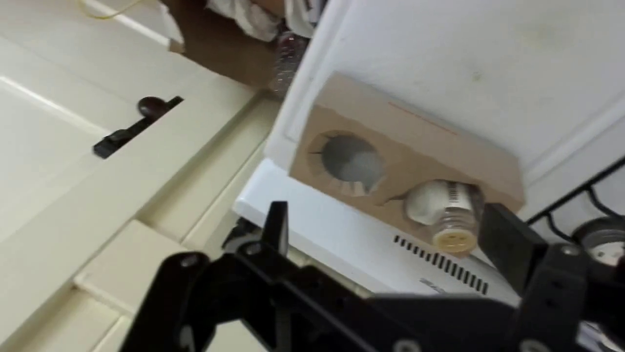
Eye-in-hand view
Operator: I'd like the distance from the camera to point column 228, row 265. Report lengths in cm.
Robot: 11.4 cm
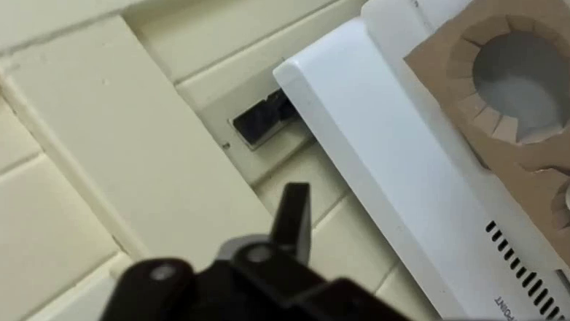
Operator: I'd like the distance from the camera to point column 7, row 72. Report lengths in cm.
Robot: 36.3 cm
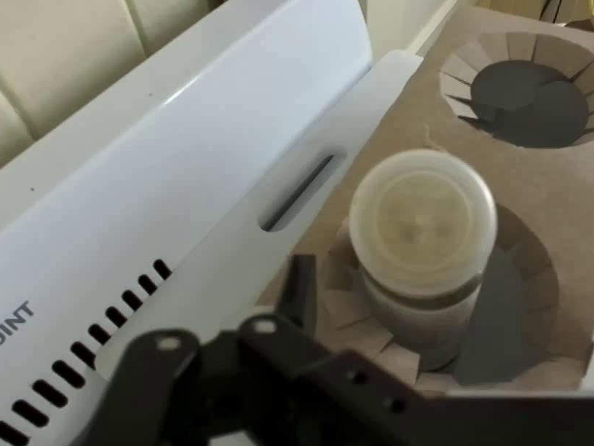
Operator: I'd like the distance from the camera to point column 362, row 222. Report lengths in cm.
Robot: 16.5 cm
